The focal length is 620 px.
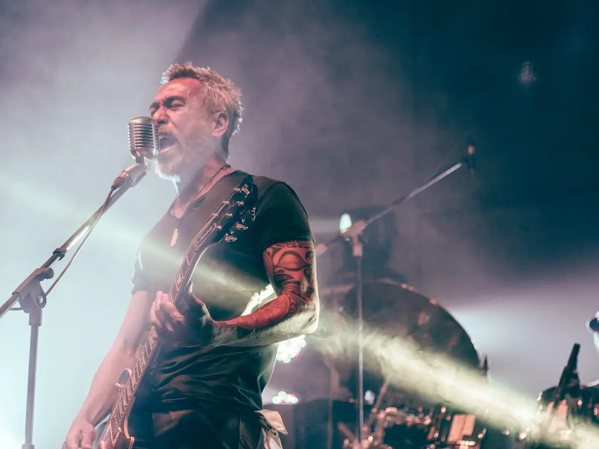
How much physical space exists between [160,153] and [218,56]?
3.28 meters

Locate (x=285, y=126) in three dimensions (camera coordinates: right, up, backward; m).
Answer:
(-0.13, 0.93, -5.80)

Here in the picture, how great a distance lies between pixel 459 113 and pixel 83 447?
4425mm

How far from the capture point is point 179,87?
2.62 metres

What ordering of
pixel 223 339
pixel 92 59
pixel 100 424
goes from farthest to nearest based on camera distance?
pixel 92 59 → pixel 100 424 → pixel 223 339

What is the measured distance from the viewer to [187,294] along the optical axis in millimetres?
1347

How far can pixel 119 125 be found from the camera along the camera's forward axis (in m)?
5.21

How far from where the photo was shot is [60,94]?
5.01 metres

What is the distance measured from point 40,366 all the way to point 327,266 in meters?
2.54

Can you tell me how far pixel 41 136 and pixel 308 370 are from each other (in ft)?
9.47

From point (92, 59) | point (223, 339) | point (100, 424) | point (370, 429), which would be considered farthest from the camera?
point (92, 59)

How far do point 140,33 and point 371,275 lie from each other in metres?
3.02

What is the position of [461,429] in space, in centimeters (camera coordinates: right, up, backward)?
(98, -124, -376)

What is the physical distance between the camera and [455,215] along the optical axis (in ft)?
18.7

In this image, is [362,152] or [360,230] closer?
[360,230]

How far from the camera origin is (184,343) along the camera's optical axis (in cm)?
137

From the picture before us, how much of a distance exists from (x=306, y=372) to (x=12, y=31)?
3587mm

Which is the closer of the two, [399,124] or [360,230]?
[360,230]

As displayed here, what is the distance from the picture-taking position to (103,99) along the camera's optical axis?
5155 millimetres

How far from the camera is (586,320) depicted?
4866 millimetres

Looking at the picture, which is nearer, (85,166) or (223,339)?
(223,339)

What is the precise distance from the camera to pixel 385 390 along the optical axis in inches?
166

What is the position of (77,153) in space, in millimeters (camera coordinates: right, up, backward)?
(-1842, 588, -5076)
